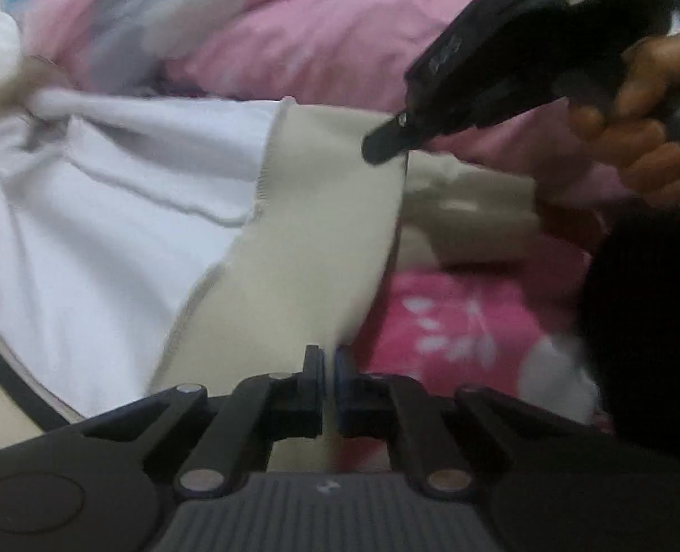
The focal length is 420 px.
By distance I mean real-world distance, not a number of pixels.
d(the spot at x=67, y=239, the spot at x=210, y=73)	261 mm
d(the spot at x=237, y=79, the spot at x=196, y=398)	383 mm
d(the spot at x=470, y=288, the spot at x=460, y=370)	63 mm
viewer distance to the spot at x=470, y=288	260 mm
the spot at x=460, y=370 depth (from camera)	219 mm
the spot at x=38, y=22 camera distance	358 mm
